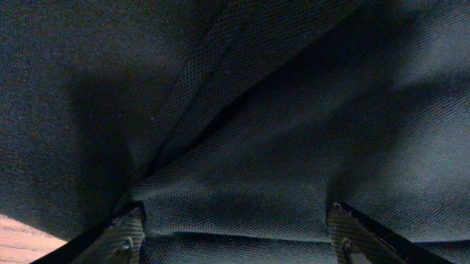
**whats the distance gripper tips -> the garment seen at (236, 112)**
Estimated at 42 mm.

